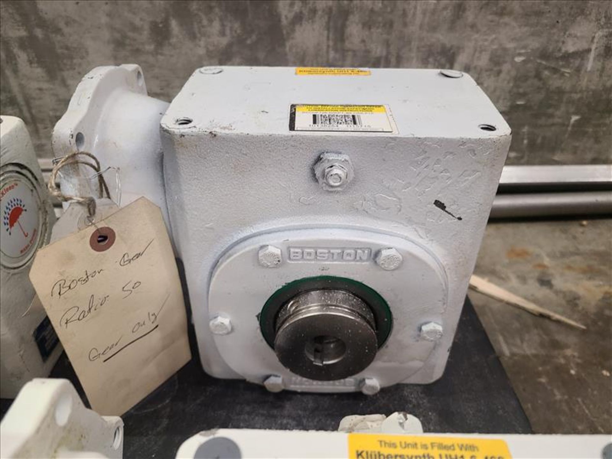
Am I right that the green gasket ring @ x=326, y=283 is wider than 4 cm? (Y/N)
Y
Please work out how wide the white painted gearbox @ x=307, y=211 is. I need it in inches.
roughly 10.1 in
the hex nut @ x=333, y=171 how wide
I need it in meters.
Around 0.021 m, I'd say.
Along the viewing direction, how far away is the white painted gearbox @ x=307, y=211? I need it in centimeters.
38.5 cm.
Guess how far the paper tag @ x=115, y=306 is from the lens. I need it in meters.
Roughly 0.418 m from the viewpoint.
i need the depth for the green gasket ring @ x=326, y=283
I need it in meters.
Around 0.406 m.
